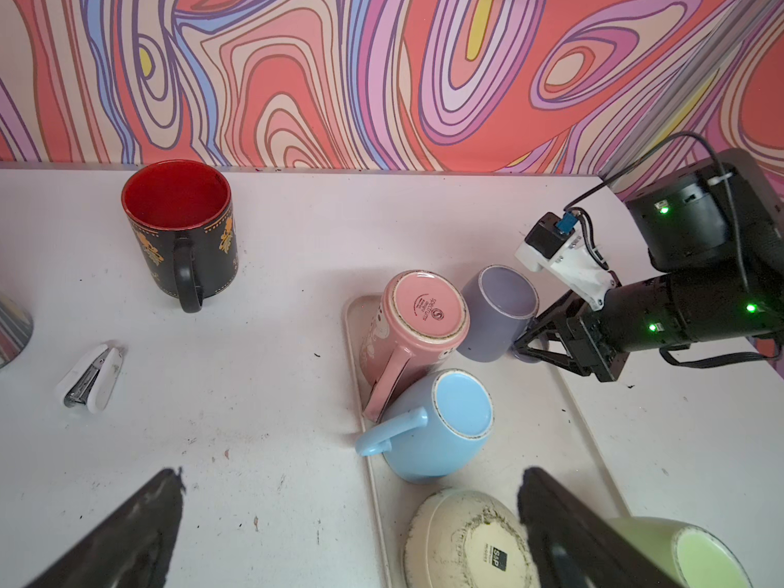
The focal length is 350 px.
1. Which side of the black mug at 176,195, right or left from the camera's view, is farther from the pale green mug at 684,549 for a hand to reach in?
Left
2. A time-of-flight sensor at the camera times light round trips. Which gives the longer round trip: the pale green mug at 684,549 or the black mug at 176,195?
The black mug
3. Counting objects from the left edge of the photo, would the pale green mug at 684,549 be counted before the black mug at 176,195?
No
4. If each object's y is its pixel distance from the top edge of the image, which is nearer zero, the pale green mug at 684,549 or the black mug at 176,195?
The black mug
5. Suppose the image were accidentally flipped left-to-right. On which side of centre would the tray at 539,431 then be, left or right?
Left
